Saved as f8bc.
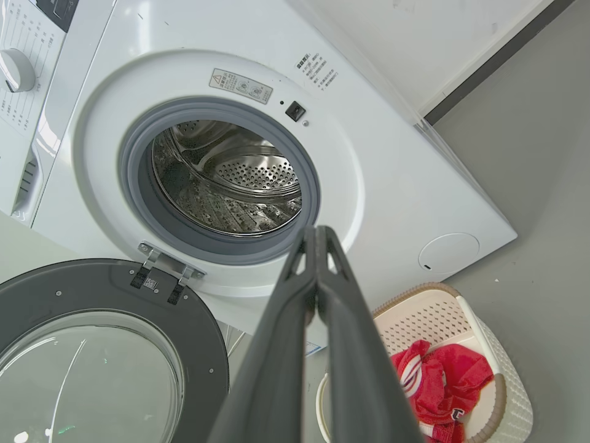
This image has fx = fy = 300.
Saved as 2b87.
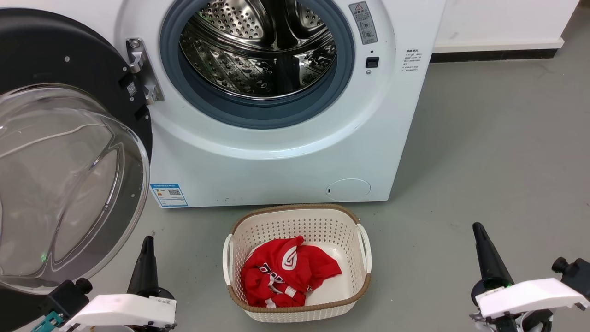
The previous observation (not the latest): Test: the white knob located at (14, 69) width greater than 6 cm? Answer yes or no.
no
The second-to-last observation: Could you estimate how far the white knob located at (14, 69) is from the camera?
38.4 cm
